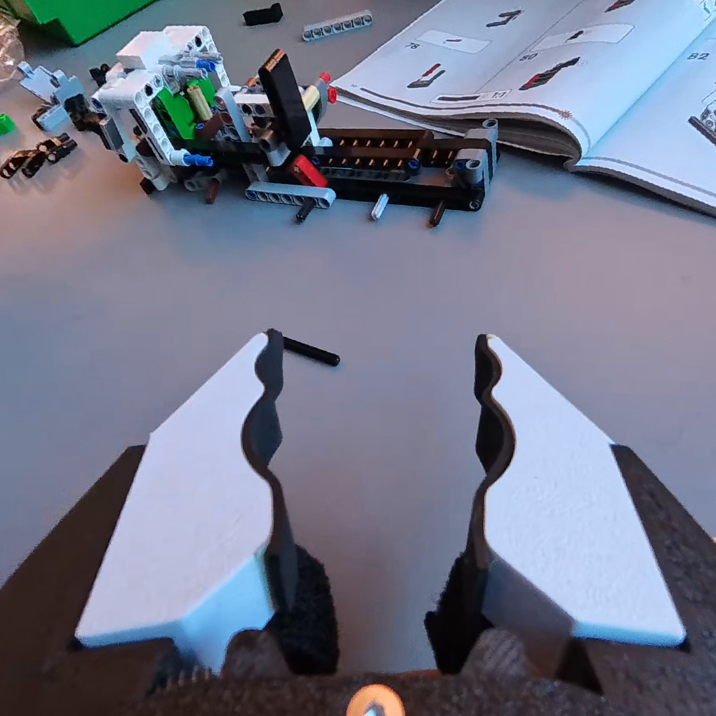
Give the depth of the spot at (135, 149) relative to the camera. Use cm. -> 29.2
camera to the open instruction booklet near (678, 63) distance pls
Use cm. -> 26.4
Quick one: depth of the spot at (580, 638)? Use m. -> 0.058
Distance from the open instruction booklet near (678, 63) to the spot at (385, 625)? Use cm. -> 32.0
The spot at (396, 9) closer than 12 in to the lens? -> No
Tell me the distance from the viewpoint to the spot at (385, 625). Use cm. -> 14.6
